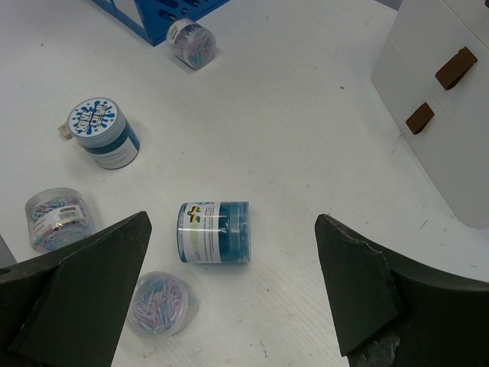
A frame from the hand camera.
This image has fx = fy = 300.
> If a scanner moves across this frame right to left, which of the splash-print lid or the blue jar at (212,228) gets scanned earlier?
The blue jar
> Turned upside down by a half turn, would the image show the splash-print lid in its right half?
Yes
